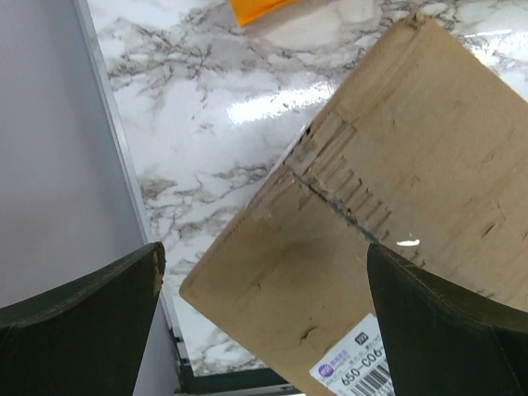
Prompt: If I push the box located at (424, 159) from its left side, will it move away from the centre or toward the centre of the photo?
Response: Away from the centre

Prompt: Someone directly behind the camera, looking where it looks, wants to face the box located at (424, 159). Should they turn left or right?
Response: Right

